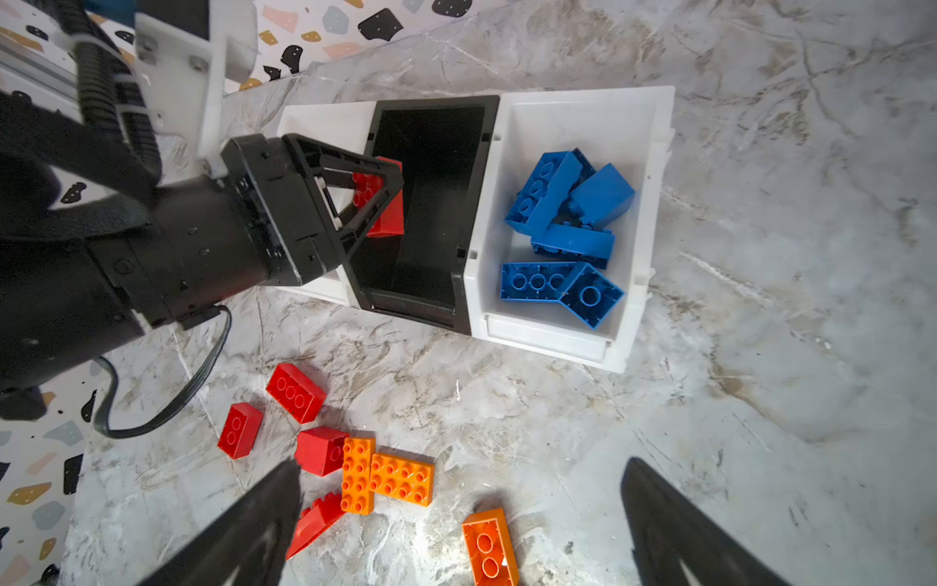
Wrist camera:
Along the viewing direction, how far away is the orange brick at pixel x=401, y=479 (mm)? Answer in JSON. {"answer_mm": 309}
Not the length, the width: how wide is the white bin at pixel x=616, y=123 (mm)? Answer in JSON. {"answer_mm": 119}
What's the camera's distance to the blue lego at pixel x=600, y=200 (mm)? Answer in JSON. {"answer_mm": 261}
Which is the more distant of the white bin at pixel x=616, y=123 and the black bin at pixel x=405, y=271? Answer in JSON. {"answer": "black bin"}
